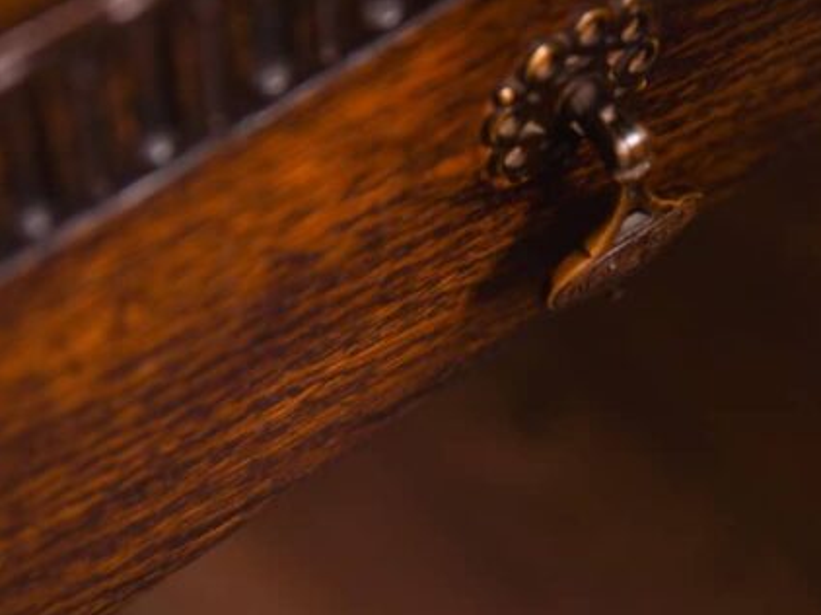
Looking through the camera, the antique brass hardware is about 23.8 inches away.
